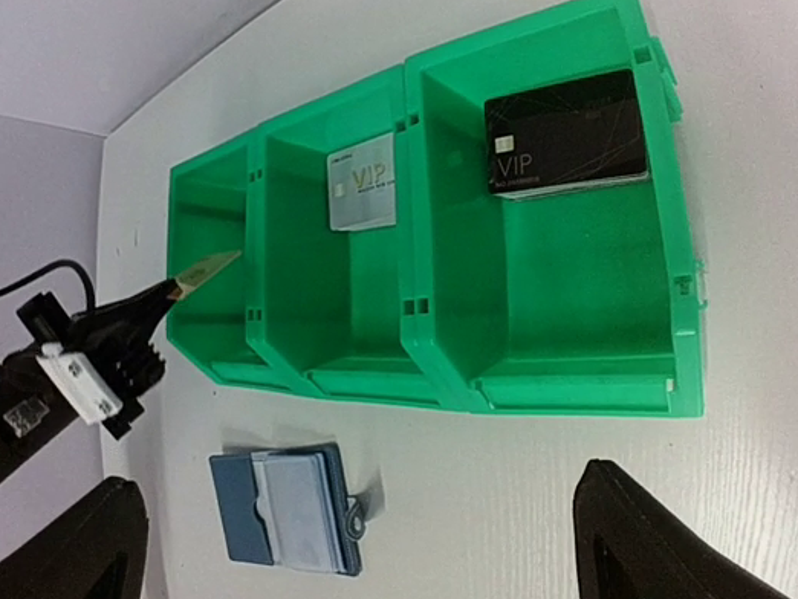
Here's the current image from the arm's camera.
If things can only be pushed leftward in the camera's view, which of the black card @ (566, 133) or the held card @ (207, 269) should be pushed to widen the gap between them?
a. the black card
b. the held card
b.
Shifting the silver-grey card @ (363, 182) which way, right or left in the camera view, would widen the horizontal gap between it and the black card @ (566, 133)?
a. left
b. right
a.
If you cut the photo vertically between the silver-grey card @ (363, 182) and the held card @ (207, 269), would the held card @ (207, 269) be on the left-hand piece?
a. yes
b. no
a.
